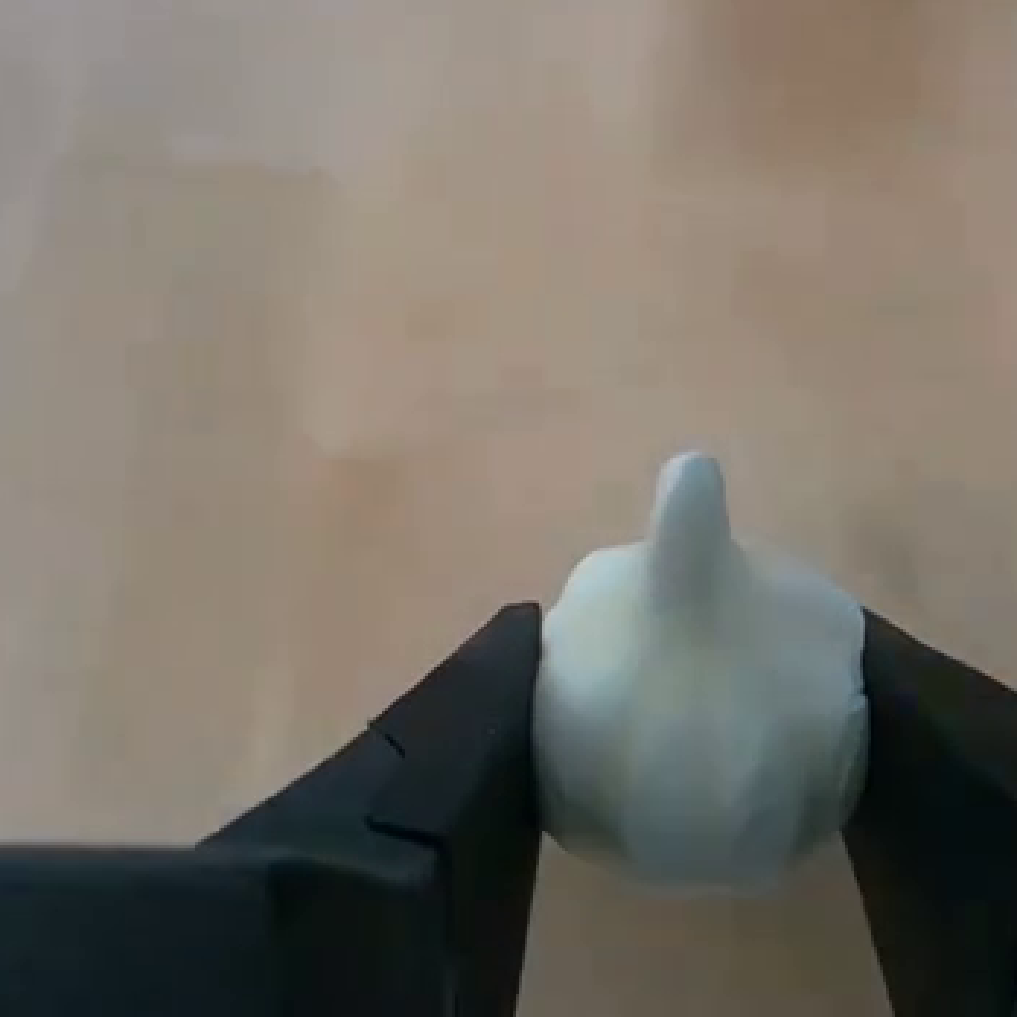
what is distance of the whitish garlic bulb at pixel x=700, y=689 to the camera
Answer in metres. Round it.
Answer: 0.08 m
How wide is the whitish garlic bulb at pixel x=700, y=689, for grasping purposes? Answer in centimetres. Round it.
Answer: 4 cm
